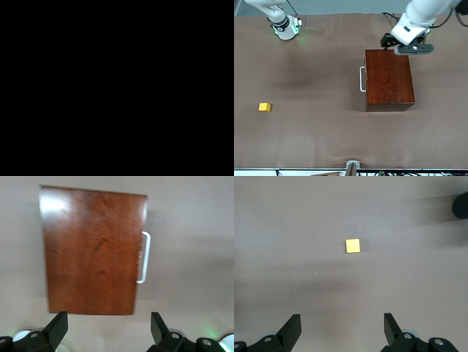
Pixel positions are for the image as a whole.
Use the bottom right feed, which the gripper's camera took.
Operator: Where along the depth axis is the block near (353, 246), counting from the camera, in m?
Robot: About 0.537 meters from the camera.
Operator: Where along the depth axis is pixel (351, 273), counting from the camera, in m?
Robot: About 0.594 meters from the camera.
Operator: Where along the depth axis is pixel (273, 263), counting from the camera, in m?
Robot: About 0.598 meters from the camera.
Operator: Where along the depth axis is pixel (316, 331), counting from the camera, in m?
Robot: About 0.636 meters from the camera.
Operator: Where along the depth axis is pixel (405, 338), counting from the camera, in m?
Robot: About 0.102 meters from the camera.
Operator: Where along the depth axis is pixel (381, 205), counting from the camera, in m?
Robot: About 0.552 meters from the camera.
